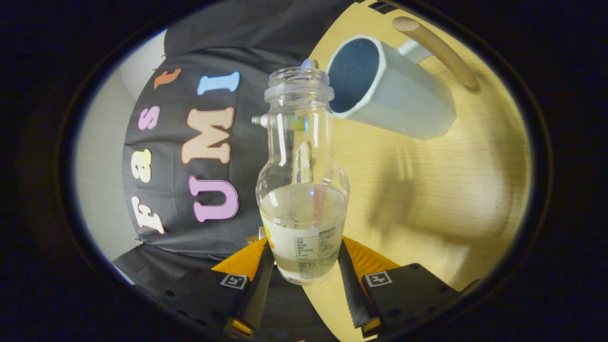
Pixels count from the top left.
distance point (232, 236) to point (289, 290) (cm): 52
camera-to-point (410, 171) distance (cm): 18
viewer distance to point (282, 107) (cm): 8
